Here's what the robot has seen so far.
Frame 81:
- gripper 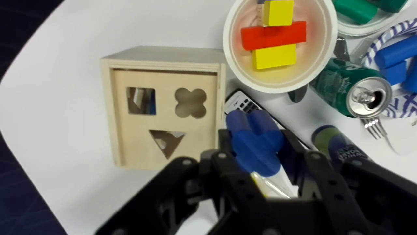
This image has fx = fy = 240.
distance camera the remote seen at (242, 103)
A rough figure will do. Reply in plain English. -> Estimated at 398 mm.
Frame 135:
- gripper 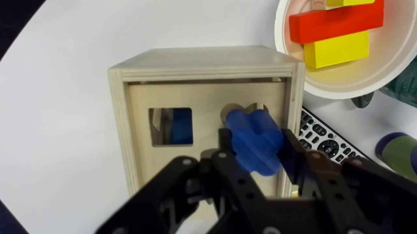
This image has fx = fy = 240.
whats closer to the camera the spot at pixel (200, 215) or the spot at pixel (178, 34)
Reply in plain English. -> The spot at pixel (200, 215) is closer to the camera.
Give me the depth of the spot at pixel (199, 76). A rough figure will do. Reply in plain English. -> I'd say 166 mm.
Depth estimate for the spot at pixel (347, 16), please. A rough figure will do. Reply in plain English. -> Looks like 249 mm.
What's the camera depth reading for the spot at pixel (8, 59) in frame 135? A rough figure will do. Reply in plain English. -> 301 mm from the camera.
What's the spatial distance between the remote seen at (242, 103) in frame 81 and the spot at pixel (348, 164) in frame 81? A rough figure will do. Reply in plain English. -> Looks like 285 mm.
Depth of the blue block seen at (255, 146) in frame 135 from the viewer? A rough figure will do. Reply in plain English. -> Roughly 157 mm from the viewpoint.
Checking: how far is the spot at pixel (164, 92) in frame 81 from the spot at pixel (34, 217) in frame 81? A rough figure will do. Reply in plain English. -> Around 1701 mm, point to point.
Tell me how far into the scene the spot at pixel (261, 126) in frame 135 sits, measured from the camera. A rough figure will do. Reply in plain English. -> About 164 mm.
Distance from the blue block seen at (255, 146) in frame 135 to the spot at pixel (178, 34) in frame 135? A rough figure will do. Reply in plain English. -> I get 193 mm.
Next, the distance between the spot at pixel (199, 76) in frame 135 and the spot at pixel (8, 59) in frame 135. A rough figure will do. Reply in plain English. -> My estimate is 285 mm.
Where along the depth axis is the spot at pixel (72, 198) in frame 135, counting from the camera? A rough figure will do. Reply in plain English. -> Looks like 380 mm.
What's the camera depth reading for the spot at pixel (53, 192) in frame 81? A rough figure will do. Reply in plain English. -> The depth is 507 mm.
